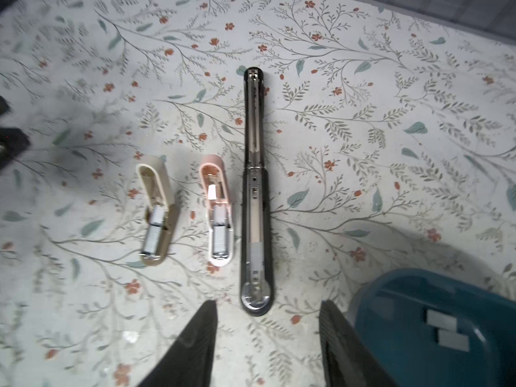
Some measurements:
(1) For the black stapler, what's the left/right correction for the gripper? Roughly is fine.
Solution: left 12 millimetres
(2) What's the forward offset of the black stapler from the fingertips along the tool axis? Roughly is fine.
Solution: 144 millimetres
